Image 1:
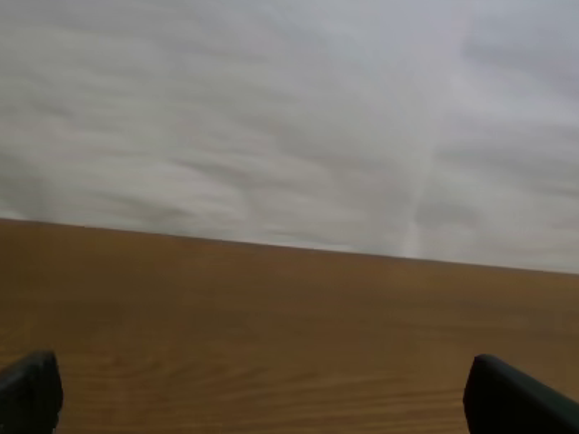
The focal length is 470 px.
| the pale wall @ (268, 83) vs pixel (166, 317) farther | the pale wall @ (268, 83) |
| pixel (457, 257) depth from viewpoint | 72.7cm |
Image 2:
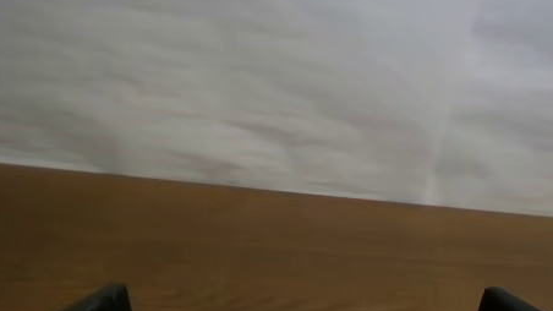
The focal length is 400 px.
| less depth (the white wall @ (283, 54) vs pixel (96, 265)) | pixel (96, 265) |
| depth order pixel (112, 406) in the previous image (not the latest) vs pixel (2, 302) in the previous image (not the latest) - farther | pixel (2, 302) in the previous image (not the latest) |
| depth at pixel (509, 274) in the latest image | 51.4cm |
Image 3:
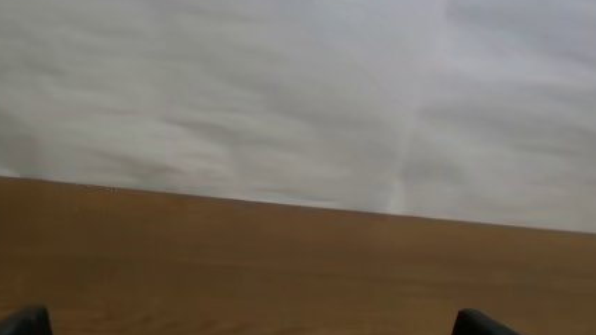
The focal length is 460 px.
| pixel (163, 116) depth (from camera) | 61.1cm |
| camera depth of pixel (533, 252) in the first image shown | 73.5cm |
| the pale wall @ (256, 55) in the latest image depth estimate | 59.5cm |
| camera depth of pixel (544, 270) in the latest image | 64.2cm |
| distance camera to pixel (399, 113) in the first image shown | 62.2cm |
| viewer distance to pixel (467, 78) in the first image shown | 61.0cm |
